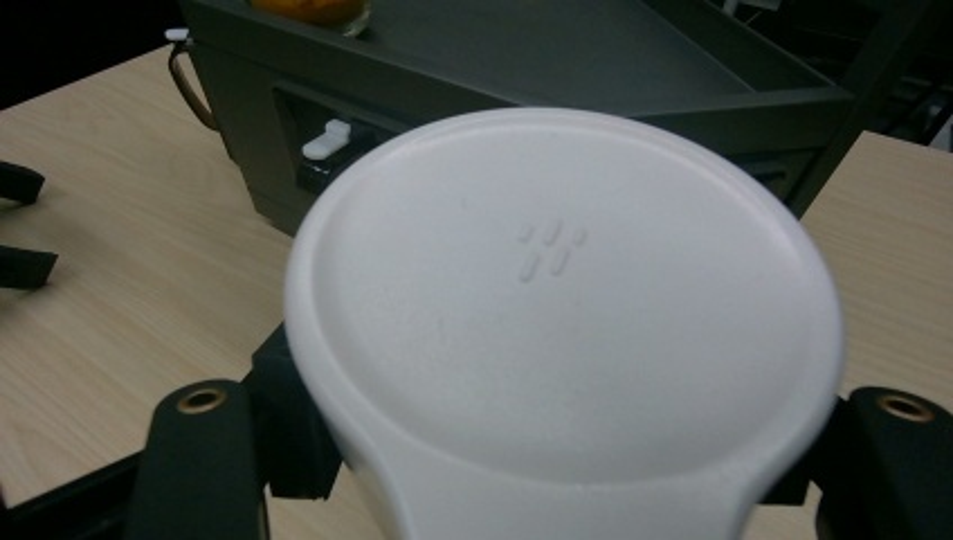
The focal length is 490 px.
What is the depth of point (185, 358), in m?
0.25
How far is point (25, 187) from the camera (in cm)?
31.9
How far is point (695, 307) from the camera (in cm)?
7.3
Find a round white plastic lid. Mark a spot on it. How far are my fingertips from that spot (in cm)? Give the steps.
Where the fingertips would meet: at (514, 298), depth ≈ 11.2 cm
Round white plastic lid: at (563, 304), depth ≈ 7.4 cm
Forward = object depth - fingertip depth = 7.4 - 11.2 = -3.8 cm
Right of the fingertips ≈ 0.4 cm
Down from the fingertips ≈ -0.1 cm
Distance = sqrt(forward^2 + right^2 + down^2) = sqrt((-3.8)^2 + 0.4^2 + (-0.1)^2) = 3.8 cm
